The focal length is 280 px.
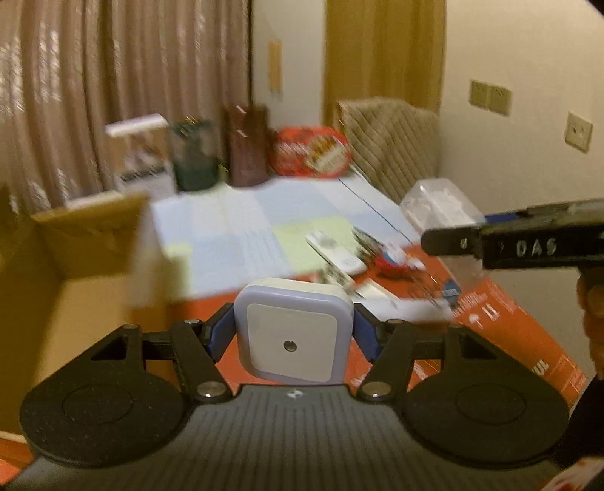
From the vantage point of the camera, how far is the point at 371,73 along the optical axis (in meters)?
0.74

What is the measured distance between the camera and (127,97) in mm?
1130

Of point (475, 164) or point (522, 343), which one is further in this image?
point (475, 164)

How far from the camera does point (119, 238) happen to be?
0.36m

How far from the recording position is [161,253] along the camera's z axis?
37.7cm

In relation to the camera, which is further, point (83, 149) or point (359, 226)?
point (83, 149)

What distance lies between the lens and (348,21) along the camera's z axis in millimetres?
620

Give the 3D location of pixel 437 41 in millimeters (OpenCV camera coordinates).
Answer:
(519, -720, 737)

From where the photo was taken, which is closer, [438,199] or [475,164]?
[438,199]

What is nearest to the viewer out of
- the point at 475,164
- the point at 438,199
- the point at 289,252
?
the point at 438,199

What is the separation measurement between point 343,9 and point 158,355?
880 millimetres

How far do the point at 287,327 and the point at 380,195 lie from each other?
57.8 cm

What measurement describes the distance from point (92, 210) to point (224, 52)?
4.401 feet

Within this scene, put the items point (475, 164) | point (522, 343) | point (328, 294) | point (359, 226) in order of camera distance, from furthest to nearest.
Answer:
point (475, 164) > point (359, 226) > point (522, 343) > point (328, 294)

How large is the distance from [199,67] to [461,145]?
1262 mm

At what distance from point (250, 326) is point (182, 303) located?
10.53 inches

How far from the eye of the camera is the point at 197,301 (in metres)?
0.36

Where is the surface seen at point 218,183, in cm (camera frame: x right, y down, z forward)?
(-19.0, -13.8, 67.3)

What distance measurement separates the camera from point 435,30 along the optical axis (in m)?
0.71

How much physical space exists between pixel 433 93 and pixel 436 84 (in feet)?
0.13

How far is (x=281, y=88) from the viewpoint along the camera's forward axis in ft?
3.24

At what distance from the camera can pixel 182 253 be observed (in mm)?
449

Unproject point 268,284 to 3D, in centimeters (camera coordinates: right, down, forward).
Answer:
(-1.2, 2.1, 13.0)
